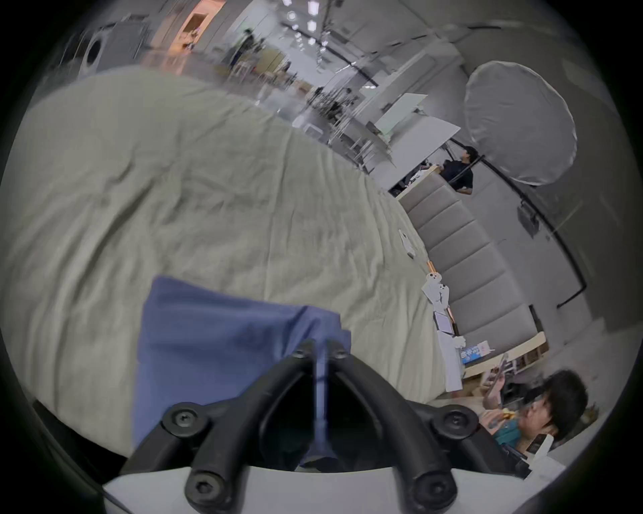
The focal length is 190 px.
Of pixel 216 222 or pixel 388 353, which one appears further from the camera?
pixel 388 353

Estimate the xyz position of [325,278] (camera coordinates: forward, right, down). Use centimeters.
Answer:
(32.2, 0.6, 3.6)

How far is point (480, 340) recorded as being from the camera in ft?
1.874

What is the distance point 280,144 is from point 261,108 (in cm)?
37.1

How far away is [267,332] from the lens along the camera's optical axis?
17.4 cm

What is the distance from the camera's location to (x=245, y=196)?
29.9 cm

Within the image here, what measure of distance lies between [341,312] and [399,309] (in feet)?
0.688

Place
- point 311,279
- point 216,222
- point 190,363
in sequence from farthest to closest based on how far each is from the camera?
point 311,279 → point 216,222 → point 190,363

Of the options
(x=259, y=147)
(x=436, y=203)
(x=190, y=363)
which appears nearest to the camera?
(x=190, y=363)

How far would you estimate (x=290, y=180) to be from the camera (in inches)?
16.89

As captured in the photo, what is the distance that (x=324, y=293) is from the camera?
0.986 feet

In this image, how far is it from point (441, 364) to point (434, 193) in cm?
100.8

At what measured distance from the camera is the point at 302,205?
39.8cm

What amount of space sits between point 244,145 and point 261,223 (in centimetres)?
25.5

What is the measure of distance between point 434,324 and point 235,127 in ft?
2.857

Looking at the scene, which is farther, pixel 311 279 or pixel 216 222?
pixel 311 279

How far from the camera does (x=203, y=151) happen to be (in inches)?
11.17

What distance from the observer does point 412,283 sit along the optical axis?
1.901 feet

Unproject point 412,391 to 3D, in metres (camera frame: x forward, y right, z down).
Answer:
(0.308, 0.189, 0.281)

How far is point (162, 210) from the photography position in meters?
0.184

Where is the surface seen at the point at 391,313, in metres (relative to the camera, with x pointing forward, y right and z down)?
(0.407, 0.160, 0.127)

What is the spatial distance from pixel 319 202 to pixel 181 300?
379 millimetres

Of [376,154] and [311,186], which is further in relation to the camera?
[376,154]
